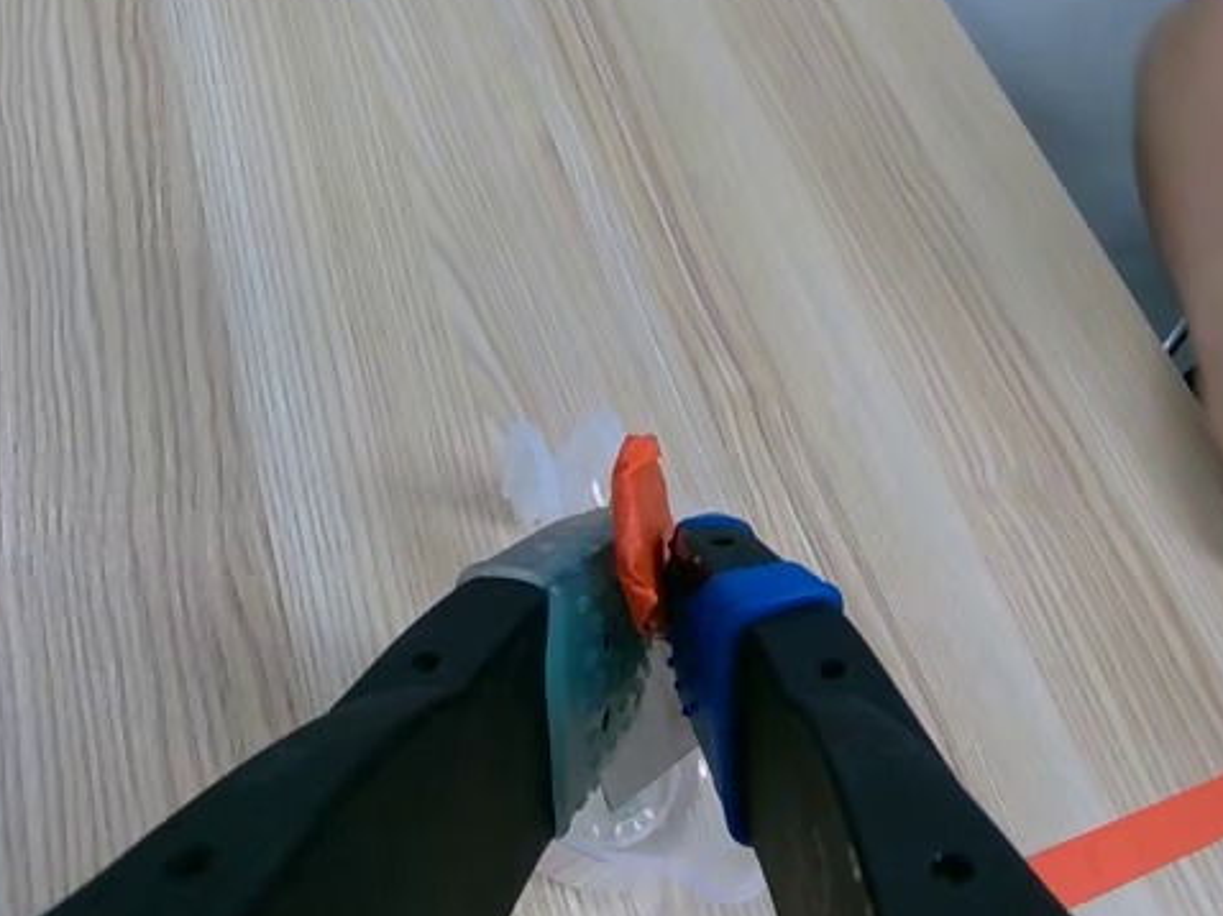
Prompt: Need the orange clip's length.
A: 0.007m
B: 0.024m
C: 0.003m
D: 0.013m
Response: B: 0.024m

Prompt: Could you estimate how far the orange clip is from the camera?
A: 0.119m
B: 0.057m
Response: A: 0.119m

